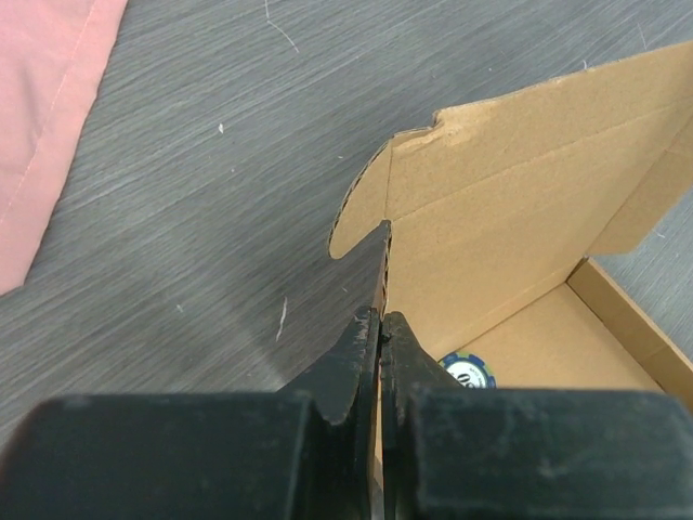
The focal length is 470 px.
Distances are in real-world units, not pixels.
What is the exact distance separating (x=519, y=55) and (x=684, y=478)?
0.413 m

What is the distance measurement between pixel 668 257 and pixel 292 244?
31.4 cm

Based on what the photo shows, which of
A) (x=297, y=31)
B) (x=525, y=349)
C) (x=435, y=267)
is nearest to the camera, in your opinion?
(x=435, y=267)

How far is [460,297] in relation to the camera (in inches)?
8.99

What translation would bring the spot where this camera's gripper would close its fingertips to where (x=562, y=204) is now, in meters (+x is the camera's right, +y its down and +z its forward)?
(0.093, -0.045, 0.066)

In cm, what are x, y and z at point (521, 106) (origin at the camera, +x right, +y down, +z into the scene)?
(5.5, -4.8, 14.2)

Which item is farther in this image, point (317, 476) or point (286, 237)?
point (286, 237)

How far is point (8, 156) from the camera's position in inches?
9.60

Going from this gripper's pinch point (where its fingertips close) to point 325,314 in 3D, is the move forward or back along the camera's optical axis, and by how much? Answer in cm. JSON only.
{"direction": "forward", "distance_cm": 13.5}

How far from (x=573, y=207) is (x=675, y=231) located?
9.06 inches

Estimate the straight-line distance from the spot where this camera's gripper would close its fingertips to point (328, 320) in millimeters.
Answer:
138

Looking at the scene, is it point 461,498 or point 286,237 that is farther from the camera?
point 286,237

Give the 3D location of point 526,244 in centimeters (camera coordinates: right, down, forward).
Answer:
(9.0, -0.8, 22.7)

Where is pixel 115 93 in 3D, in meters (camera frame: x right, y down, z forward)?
(-0.134, -0.097, 0.283)

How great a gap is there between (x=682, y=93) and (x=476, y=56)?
7.67 inches

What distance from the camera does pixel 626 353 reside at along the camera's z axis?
12.33 inches

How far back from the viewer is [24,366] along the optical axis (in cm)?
23.9

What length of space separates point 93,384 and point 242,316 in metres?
0.079

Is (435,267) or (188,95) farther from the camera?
(188,95)

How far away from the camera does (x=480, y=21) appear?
1.227 ft

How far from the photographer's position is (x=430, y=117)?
1.110 feet

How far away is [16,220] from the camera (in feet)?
0.793

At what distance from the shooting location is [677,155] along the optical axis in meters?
0.234

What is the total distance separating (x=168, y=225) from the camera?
0.895 feet

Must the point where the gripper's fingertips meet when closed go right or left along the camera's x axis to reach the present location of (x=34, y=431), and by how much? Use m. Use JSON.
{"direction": "left", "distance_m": 0.032}

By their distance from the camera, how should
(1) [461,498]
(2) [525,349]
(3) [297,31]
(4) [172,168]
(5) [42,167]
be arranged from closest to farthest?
1. (1) [461,498]
2. (5) [42,167]
3. (4) [172,168]
4. (2) [525,349]
5. (3) [297,31]

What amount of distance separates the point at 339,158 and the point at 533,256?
0.459 ft
